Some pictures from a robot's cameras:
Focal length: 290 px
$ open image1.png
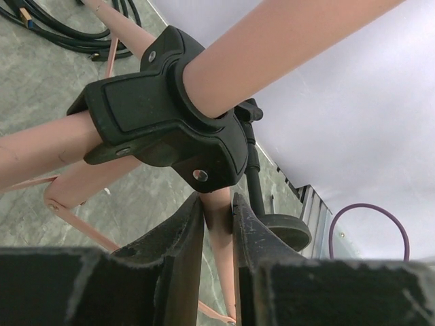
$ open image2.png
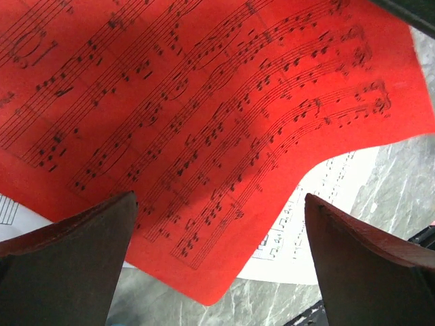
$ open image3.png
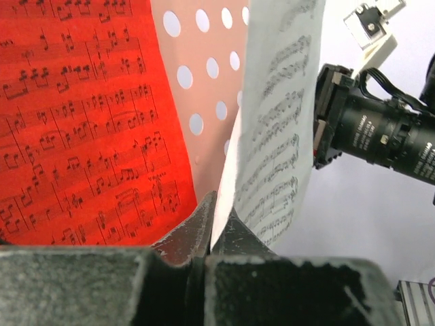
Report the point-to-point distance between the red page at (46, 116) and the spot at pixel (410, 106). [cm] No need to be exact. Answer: Roughly 28 cm in a straight line.
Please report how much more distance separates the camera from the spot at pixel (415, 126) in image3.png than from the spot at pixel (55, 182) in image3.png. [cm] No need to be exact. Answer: By about 7 cm.
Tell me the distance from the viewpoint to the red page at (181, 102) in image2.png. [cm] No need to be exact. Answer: The camera is 16 cm from the red page at (181, 102) in image2.png.
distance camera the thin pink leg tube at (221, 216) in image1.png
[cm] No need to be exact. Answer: Maybe 13 cm.
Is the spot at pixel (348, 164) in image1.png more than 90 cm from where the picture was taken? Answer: No.
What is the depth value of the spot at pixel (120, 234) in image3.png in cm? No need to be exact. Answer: Looks like 21 cm.
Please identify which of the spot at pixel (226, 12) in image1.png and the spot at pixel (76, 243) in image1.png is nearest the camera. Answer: It's the spot at pixel (76, 243) in image1.png.
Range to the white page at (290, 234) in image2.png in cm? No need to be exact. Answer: 23 cm from the camera.
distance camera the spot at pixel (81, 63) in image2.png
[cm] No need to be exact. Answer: 13 cm.
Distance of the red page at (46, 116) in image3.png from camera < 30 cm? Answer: Yes.
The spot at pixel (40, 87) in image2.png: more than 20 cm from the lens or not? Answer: No.
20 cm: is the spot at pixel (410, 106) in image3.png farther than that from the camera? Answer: Yes.
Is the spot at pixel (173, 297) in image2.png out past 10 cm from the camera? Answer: Yes.
